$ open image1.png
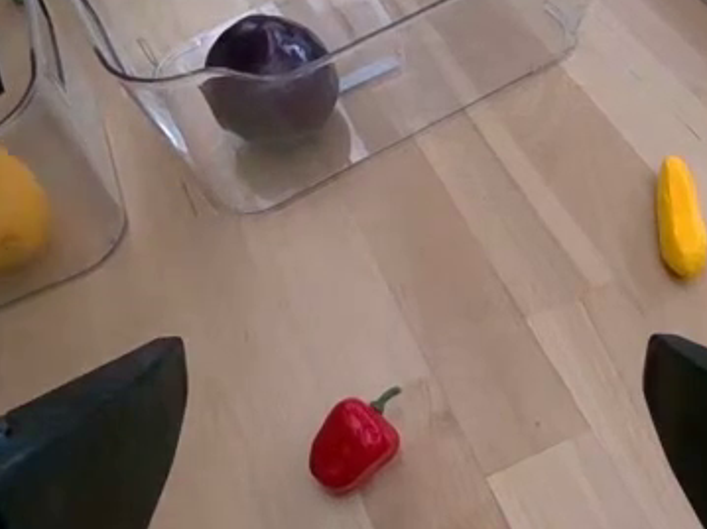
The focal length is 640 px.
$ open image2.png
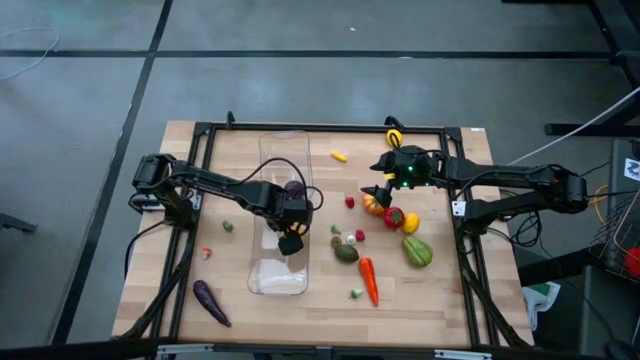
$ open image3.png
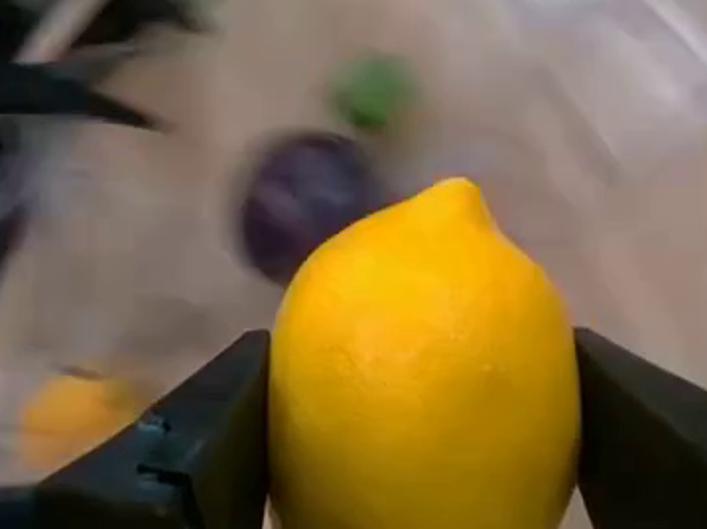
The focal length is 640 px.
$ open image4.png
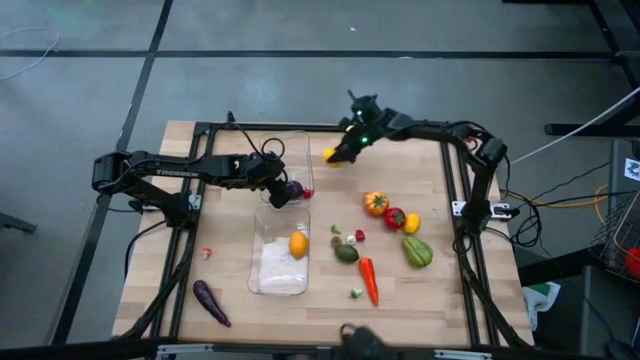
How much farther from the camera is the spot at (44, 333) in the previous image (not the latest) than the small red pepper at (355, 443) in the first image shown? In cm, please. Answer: 24.9
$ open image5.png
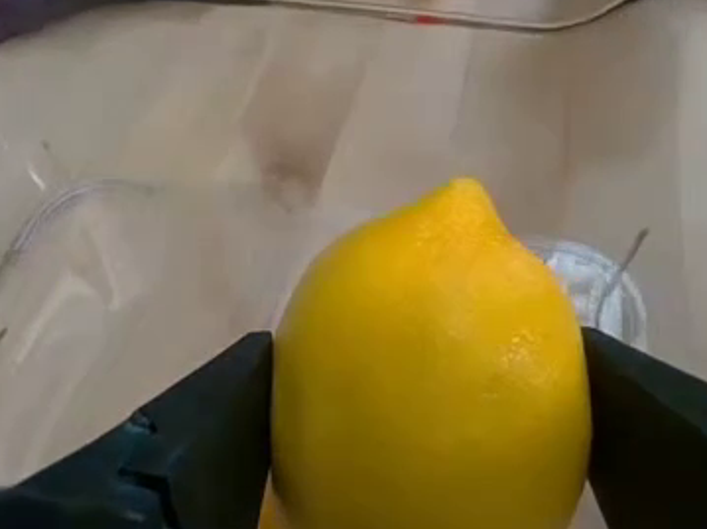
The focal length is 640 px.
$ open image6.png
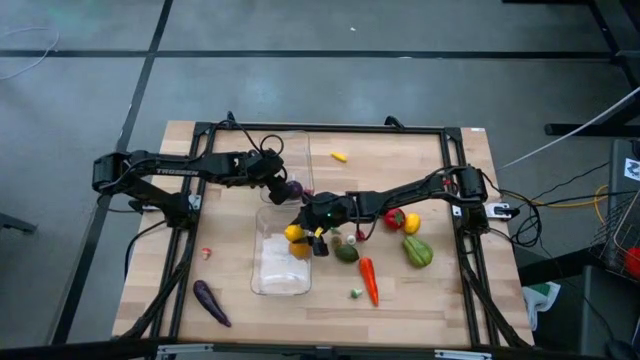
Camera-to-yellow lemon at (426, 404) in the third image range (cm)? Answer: 8.0
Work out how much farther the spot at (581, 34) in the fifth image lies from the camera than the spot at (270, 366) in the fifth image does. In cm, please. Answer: 21.8
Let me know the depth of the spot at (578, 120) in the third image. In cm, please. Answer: 24.7
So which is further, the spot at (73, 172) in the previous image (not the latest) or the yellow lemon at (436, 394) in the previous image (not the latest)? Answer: spot at (73, 172) in the previous image (not the latest)
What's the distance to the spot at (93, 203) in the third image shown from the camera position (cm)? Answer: 51.2
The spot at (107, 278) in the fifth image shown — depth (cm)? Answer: 23.5
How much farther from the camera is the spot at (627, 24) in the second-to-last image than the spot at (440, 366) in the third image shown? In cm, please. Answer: 23.7
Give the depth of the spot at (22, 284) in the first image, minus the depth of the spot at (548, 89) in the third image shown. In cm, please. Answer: 6.2
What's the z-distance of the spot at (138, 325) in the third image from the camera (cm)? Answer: 40.5
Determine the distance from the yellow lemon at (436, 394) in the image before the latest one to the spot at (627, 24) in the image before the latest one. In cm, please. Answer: 30.2
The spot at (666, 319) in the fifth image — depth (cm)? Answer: 22.1
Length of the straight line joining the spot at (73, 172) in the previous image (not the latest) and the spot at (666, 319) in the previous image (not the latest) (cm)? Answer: 23.7
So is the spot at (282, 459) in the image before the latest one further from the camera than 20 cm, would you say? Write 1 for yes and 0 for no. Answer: 0
